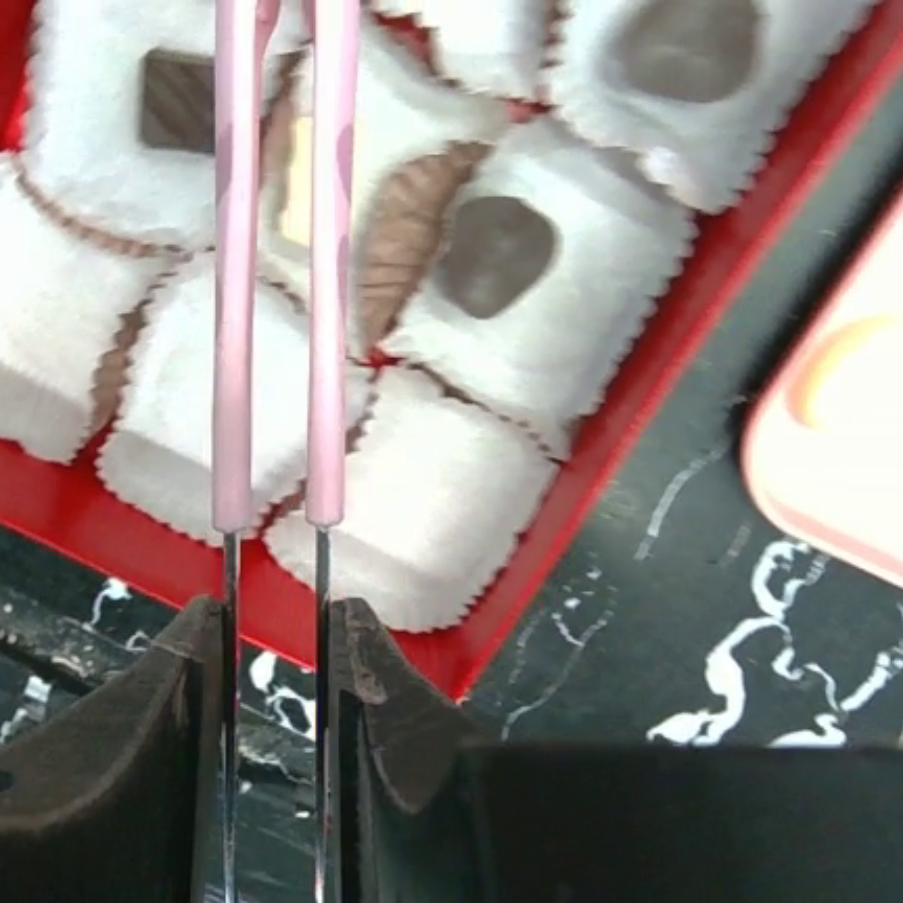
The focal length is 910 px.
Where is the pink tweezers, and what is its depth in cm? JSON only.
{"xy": [325, 500], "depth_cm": 14.4}
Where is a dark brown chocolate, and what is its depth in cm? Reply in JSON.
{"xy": [176, 105], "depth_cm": 25.7}
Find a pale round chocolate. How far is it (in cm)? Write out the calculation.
Location: (682, 53)
Endpoints: (607, 52), (757, 52)
Span in the image = 757 - 607 = 150 px
Actual span ≈ 3.7 cm
Depth = focal length · actual span / span in the image = 910 · 3.7 / 150 = 22.4 cm
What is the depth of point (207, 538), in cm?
30.5
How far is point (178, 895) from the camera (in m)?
0.102
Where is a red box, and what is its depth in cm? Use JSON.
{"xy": [47, 500], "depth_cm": 28.1}
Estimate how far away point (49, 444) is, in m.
0.303
